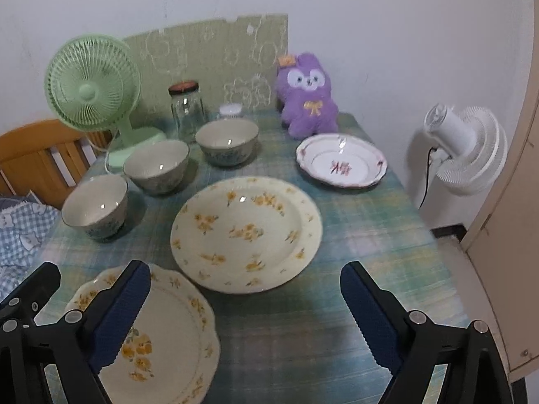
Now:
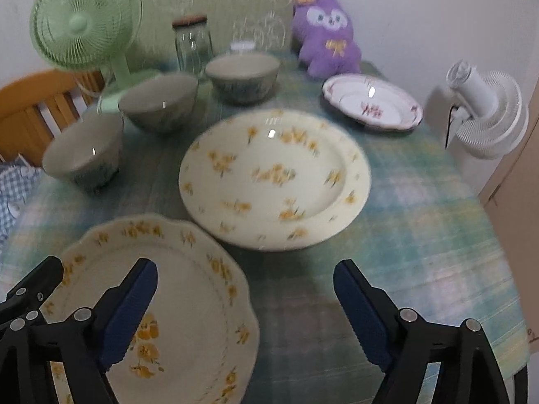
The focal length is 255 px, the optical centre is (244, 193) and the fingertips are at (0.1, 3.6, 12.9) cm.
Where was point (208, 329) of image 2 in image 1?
[187, 348]
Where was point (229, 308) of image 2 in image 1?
[202, 333]
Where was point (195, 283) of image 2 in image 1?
[180, 315]
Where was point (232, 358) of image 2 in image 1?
[201, 368]
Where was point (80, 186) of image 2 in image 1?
[93, 236]
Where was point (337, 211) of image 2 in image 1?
[288, 265]
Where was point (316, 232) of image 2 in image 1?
[269, 281]
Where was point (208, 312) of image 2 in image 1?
[187, 334]
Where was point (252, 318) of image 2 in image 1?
[216, 342]
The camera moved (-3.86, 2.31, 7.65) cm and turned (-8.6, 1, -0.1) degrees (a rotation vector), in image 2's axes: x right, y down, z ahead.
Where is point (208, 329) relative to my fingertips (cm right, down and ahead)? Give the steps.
In image 1: (187, 348)
Lens distortion: too large to triangulate
Depth ≈ 18.0 cm
Right of the camera ≈ -2.9 cm
Down from the camera ≈ 10.8 cm
From the fingertips = (right, down, depth) - fingertips = (-2.9, 10.8, 18.0) - (0.1, 3.6, 12.9) = (-3.0, 7.2, 5.1) cm
Between the fingers? no
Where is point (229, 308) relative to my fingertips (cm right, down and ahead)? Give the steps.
In image 1: (202, 333)
Lens distortion: too large to triangulate
Depth ≈ 18.1 cm
Right of the camera ≈ -1.2 cm
Down from the camera ≈ 8.8 cm
From the fingertips = (right, down, depth) - fingertips = (-1.2, 8.8, 18.1) - (0.1, 3.6, 12.9) = (-1.3, 5.2, 5.2) cm
Between the fingers? no
